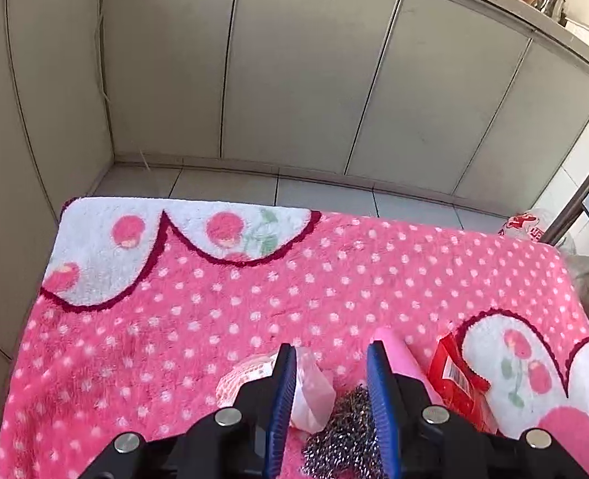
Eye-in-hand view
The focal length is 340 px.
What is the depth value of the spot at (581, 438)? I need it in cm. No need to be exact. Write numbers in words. eighteen centimetres
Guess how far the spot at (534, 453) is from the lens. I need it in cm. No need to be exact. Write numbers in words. five centimetres
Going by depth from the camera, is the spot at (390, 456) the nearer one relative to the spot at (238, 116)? yes
